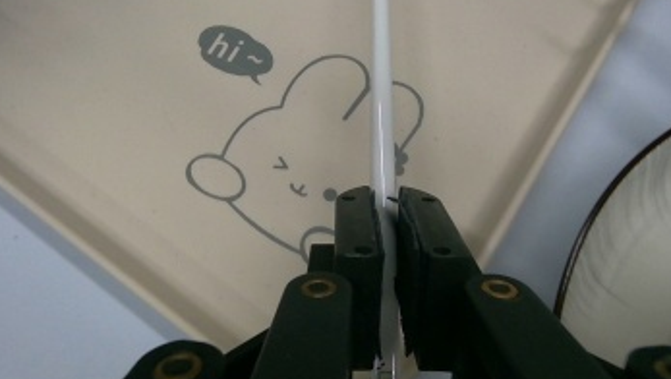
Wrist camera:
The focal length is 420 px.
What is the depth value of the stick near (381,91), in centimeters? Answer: 12.3
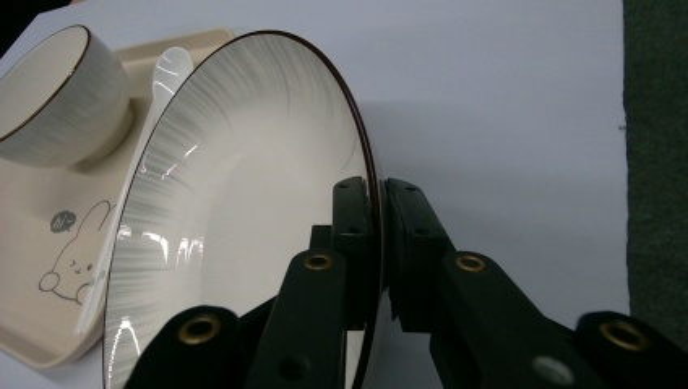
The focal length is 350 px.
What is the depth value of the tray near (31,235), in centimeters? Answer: 28.1
